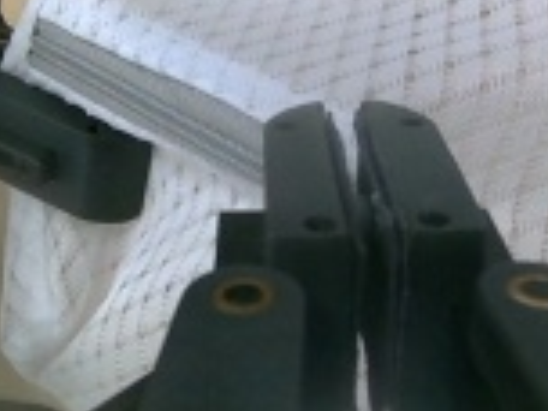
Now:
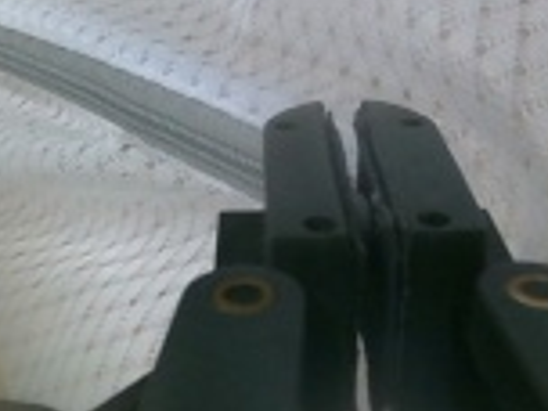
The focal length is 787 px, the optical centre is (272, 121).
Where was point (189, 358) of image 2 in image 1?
on the gripper
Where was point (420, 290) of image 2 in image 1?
on the gripper
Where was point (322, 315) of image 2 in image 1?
on the gripper
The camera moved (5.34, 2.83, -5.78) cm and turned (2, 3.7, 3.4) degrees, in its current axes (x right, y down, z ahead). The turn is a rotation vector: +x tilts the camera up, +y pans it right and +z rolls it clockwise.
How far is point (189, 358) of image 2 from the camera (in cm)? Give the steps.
Match in image 1: it moves with the camera, so can't triangulate
Depth ≈ 6.1 cm
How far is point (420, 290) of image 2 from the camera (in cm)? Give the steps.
Match in image 1: it moves with the camera, so can't triangulate
Depth ≈ 7.5 cm
